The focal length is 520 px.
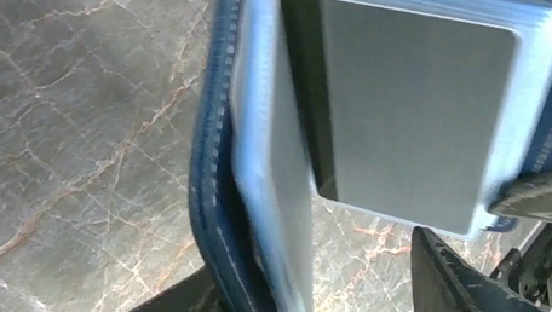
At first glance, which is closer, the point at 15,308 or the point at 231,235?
the point at 231,235

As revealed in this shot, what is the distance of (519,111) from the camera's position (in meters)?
0.114

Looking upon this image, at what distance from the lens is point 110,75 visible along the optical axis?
0.195 m

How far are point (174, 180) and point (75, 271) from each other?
48 millimetres

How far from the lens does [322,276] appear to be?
10.54 inches

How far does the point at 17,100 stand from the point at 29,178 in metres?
0.025

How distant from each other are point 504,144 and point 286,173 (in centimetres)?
5.7

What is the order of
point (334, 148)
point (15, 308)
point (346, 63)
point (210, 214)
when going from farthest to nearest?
point (15, 308)
point (334, 148)
point (346, 63)
point (210, 214)

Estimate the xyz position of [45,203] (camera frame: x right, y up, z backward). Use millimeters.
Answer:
(-76, -16, -184)

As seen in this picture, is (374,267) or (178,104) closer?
(178,104)

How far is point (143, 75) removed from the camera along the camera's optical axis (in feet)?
0.665

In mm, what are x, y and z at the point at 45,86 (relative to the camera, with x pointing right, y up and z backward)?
(-74, 23, -182)

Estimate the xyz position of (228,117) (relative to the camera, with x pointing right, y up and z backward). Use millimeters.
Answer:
(-8, 7, -93)

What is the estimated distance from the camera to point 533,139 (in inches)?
4.99

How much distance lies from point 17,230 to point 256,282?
0.108 m

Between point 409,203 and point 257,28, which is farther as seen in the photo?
point 409,203

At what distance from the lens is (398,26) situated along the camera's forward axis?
0.105 meters

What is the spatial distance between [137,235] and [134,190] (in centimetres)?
1.7

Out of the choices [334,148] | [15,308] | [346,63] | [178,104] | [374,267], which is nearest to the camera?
[346,63]

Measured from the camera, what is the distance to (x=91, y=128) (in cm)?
19.2

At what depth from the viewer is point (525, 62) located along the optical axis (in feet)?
0.335

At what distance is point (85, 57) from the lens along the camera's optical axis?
0.190 metres

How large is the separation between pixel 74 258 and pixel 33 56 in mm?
69
